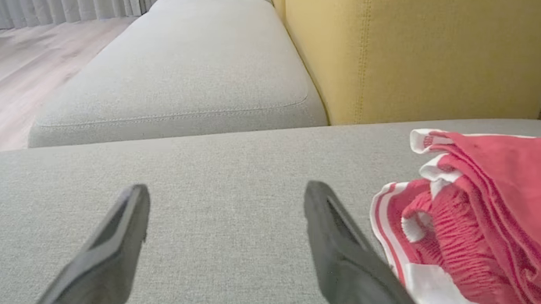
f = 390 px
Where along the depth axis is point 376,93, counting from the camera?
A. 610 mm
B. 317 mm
A. 610 mm
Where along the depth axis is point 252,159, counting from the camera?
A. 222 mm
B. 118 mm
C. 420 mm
C. 420 mm
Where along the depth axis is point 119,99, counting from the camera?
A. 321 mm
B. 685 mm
B. 685 mm
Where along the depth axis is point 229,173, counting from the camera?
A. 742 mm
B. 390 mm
B. 390 mm
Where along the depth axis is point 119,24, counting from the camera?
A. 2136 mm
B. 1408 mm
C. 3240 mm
C. 3240 mm
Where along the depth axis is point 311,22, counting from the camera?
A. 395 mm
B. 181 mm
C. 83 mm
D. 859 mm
D. 859 mm
